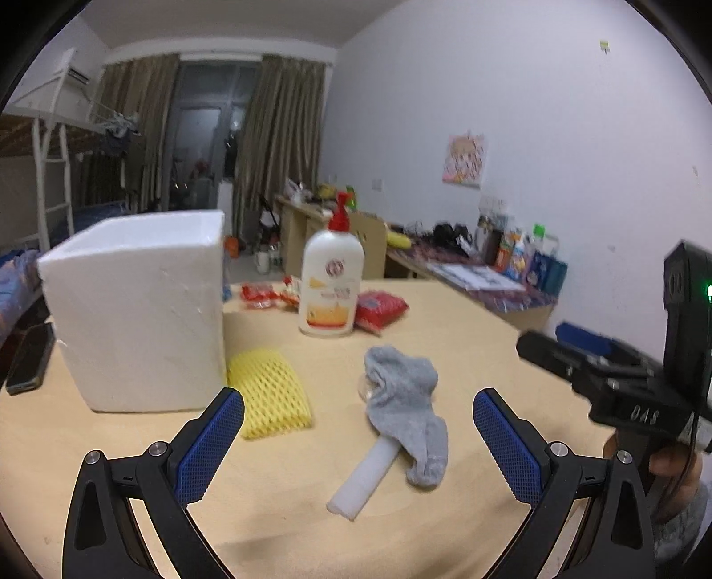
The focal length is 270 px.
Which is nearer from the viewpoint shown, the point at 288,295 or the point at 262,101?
the point at 288,295

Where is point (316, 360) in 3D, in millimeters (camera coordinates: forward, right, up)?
(339, -52, -64)

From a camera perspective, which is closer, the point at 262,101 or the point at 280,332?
the point at 280,332

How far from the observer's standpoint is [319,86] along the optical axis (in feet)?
9.114

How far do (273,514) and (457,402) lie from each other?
24.2cm

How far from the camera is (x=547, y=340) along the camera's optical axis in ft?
0.413

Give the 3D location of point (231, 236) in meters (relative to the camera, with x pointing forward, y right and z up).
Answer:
(3.259, -1.667, 0.974)

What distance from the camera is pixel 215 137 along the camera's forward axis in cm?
271.0

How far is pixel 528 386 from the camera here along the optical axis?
0.353 metres

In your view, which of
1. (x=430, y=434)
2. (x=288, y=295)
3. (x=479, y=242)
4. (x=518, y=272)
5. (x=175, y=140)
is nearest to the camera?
(x=430, y=434)

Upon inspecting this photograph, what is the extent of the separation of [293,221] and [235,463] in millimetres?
2445

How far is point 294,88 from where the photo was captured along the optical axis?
105.24 inches

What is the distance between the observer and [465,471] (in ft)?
0.693

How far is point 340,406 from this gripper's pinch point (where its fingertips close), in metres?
0.159

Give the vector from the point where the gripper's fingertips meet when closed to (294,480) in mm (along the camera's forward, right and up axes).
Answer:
(54, -51, -101)

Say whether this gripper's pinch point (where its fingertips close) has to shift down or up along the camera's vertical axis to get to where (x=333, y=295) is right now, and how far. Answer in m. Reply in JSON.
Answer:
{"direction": "up", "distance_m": 0.054}

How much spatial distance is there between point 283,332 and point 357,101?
2.941 m

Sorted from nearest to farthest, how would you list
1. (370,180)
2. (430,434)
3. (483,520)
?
(483,520), (430,434), (370,180)

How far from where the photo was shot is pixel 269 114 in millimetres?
2724

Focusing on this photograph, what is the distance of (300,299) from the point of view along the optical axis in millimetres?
371

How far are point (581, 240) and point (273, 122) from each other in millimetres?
3581

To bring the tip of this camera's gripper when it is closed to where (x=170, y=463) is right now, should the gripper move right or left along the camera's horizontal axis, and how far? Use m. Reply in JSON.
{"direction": "left", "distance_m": 0.054}

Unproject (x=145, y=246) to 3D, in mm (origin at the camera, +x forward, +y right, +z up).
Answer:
(145, -147, 44)

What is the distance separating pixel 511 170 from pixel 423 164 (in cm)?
68.9

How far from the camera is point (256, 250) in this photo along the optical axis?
9.540 ft

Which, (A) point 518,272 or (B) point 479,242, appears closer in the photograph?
(A) point 518,272

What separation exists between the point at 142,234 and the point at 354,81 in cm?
322.9
